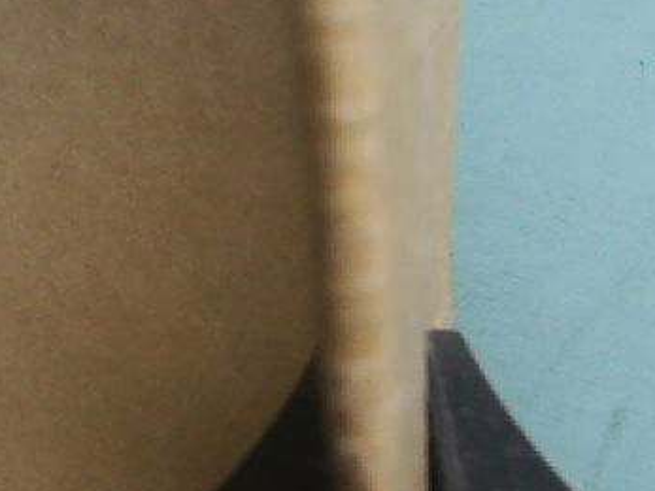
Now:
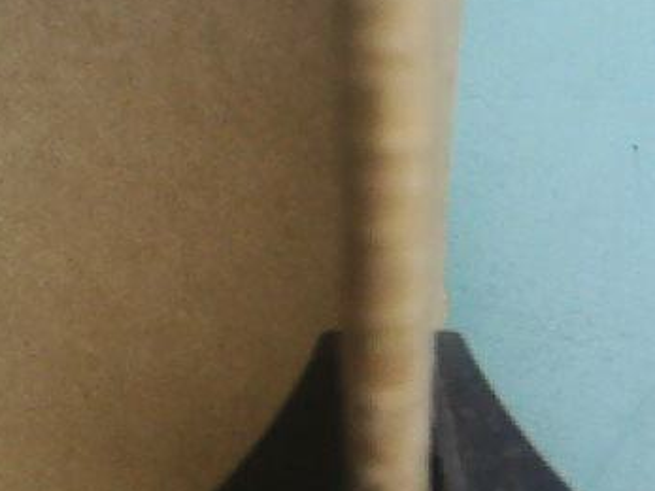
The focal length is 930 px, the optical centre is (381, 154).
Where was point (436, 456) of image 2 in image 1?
on the gripper
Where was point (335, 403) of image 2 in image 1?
on the gripper
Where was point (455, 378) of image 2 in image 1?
on the gripper
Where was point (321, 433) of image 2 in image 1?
on the gripper
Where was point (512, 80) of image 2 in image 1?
out of view
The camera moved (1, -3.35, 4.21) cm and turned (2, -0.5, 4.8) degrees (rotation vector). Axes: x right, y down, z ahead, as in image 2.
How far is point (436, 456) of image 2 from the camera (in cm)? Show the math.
In image 1: it moves with the camera, so can't triangulate
Depth by eye ≈ 9.0 cm
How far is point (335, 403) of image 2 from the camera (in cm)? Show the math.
In image 1: it moves with the camera, so can't triangulate
Depth by eye ≈ 9.7 cm
